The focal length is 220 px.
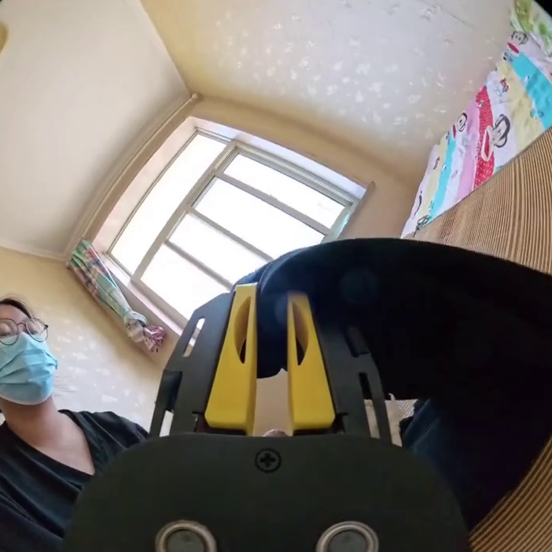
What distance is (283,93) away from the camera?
1.524 metres

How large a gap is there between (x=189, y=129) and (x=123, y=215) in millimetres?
1263

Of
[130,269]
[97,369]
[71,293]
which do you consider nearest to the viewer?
[97,369]

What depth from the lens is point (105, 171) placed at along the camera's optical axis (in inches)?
70.91

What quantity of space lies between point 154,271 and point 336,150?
2068 mm

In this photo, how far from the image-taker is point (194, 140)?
225.5 cm

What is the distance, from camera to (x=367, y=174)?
66.40 inches

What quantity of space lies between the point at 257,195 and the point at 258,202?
7.3 cm

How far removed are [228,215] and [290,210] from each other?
23.27 inches

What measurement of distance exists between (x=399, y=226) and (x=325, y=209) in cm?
68.2

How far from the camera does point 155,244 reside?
2.012 meters

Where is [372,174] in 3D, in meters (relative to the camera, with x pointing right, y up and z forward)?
(0.831, 0.878, 1.683)

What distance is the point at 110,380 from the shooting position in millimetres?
1104

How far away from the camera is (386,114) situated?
3.932ft

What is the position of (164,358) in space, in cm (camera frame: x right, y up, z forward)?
(-95.1, -69.6, 164.0)

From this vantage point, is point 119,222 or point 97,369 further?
point 119,222

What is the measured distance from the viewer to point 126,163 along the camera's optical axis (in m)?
1.875

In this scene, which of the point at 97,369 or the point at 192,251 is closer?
the point at 97,369

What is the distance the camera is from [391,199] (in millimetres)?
1632

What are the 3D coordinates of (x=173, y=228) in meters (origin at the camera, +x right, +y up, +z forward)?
(-1.027, 0.489, 2.033)

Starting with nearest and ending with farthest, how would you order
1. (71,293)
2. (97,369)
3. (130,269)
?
(97,369)
(71,293)
(130,269)

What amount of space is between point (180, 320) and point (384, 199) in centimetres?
205.0
